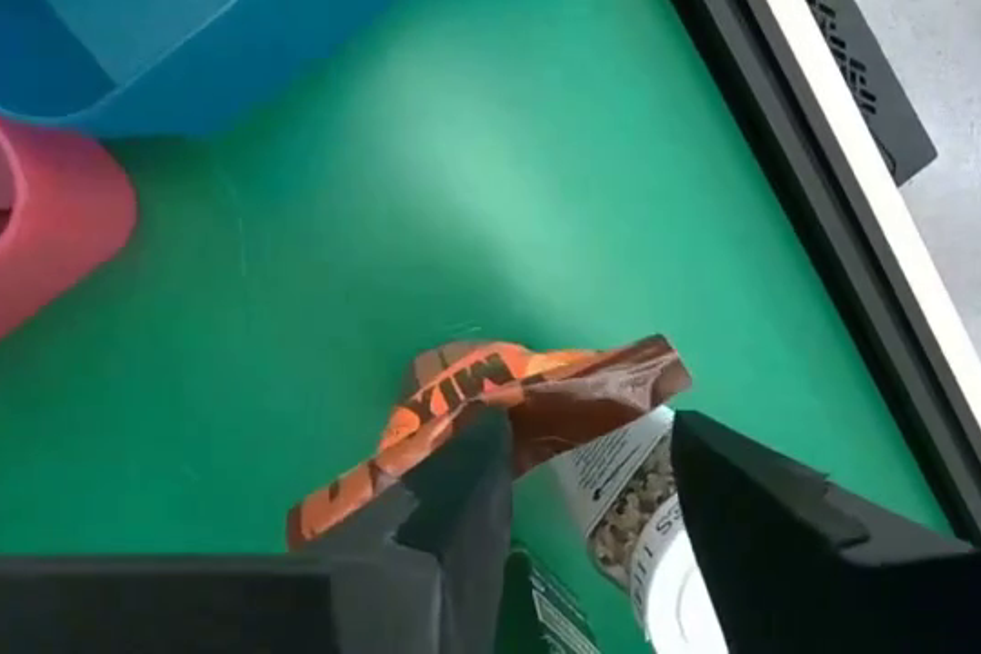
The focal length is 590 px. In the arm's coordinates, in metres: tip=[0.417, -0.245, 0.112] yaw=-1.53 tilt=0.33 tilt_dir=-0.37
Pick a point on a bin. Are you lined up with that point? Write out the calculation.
Bin: pixel (202, 42)
Spot straight below the gripper: (599, 431)
Error right in the picture: about -0.083 m
Error up in the picture: about 0.081 m
Picture right, in the arm's axes = (cos(yaw), sin(yaw)) = (cos(-1.53), sin(-1.53)) = (0.041, -0.999)
Picture up, in the arm's axes = (-sin(yaw), cos(yaw)) = (0.999, 0.041)
Move = error right * picture right + error up * picture up = -0.083 * (0.041, -0.999) + 0.081 * (0.999, 0.041) = (0.078, 0.086) m
Goal = tip + move = (0.417, -0.245) + (0.078, 0.086) = (0.495, -0.159) m
Length of the move = sqrt(0.078^2 + 0.086^2) = 0.116 m
Lined up (within 0.02 m)? 0.116 >= 0.02, so no
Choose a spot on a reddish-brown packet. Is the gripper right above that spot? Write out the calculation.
Reddish-brown packet: pixel (574, 393)
Spot straight below the gripper: (599, 431)
Error right in the picture: about -0.006 m
Error up in the picture: about 0.008 m
Picture right, in the arm's axes = (cos(yaw), sin(yaw)) = (cos(-1.53), sin(-1.53)) = (0.041, -0.999)
Picture up, in the arm's axes = (-sin(yaw), cos(yaw)) = (0.999, 0.041)
Move = error right * picture right + error up * picture up = -0.006 * (0.041, -0.999) + 0.008 * (0.999, 0.041) = (0.008, 0.006) m
Goal = tip + move = (0.417, -0.245) + (0.008, 0.006) = (0.425, -0.239) m
Length of the move = sqrt(0.008^2 + 0.006^2) = 0.010 m
Lined up (within 0.02 m)? 0.010 < 0.02, so yes
